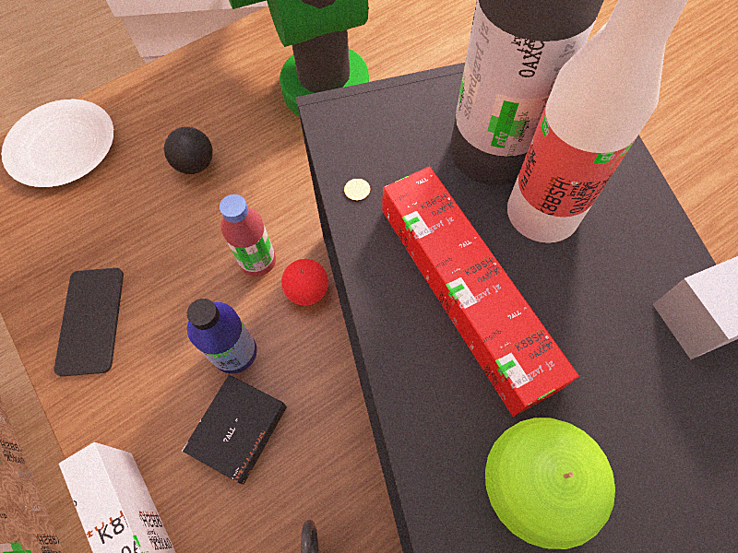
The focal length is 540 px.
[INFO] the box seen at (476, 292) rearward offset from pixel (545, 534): 0.081 m
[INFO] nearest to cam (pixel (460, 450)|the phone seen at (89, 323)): pixel (460, 450)
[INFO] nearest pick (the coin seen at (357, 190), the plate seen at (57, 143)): the coin
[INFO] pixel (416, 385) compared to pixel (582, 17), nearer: pixel (582, 17)
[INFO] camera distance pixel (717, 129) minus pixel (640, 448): 0.445 m
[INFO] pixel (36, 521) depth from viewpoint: 1.177 m
